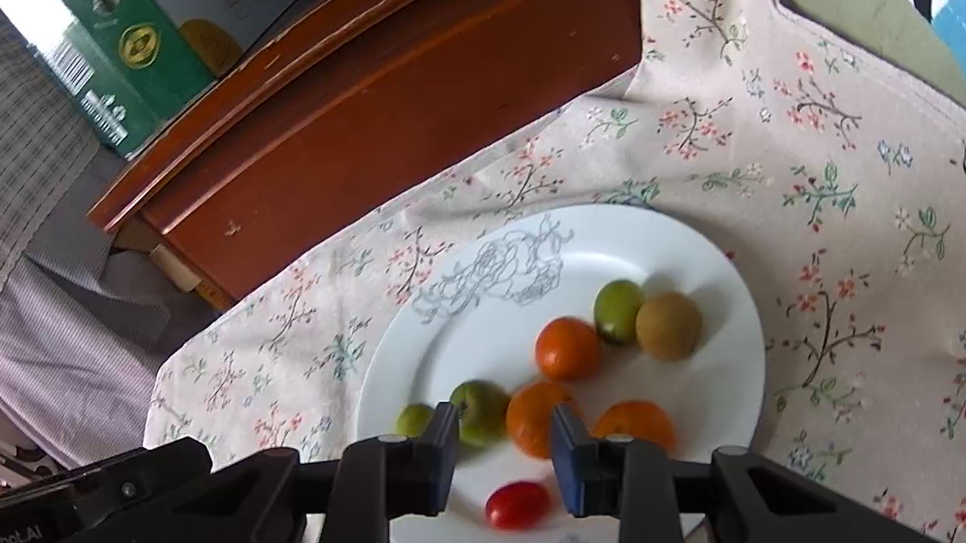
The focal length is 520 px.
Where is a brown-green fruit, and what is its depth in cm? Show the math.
Position in the image: (620, 300)
Endpoints: (609, 342), (625, 279)
Apparent size = sqrt((625 - 609)**2 + (342 - 279)**2) = 65 px
Actual size ~ 2.9 cm
Distance from the camera = focal length * actual size / apparent size = 520 * 2.9 / 65 = 23.2 cm
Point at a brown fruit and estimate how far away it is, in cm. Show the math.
Position in the image: (667, 326)
Endpoints: (657, 358), (678, 293)
Apparent size = sqrt((678 - 657)**2 + (358 - 293)**2) = 68 px
Actual size ~ 2.8 cm
Distance from the camera = focal length * actual size / apparent size = 520 * 2.8 / 68 = 21.4 cm
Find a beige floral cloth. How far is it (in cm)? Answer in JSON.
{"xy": [897, 247], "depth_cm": 18.3}
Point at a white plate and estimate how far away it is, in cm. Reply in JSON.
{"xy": [476, 319], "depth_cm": 28.5}
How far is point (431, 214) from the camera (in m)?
0.356
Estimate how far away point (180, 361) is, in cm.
42.8
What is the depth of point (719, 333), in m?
0.206
